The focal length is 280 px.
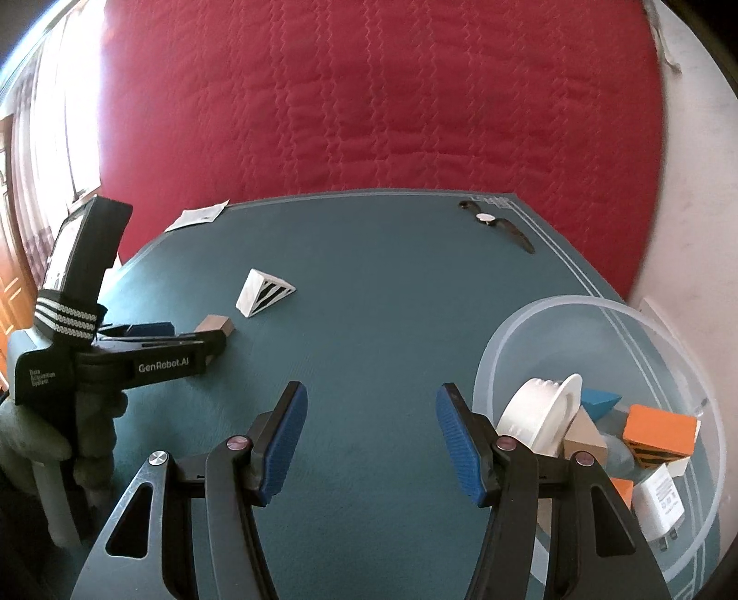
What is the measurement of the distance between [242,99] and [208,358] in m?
0.568

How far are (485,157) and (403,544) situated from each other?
611 millimetres

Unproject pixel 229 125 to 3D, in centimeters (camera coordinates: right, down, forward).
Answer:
(-31.3, -41.5, 47.4)

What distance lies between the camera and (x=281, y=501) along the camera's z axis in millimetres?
121

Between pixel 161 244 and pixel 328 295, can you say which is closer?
pixel 328 295

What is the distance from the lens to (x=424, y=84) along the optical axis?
1.338 ft

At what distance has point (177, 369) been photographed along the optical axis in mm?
134

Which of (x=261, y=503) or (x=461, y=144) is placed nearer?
(x=261, y=503)

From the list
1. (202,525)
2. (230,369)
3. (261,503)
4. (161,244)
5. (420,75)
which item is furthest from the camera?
(161,244)

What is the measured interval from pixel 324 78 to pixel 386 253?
1.376 feet

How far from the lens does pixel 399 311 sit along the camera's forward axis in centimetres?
23.7

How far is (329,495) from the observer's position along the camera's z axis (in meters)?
0.124

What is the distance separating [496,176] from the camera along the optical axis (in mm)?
501

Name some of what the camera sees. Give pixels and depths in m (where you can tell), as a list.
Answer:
- wristwatch [494,222]: 0.371 m
- orange block [660,429]
- paper slip [199,215]: 0.522 m
- white charger [660,503]
- clear plastic bowl [554,305]

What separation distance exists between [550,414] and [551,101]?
0.629 m

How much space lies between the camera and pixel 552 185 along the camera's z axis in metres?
0.486

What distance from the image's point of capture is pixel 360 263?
0.998 feet

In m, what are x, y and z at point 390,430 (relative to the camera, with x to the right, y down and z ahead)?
(0.012, 0.068, 0.154)
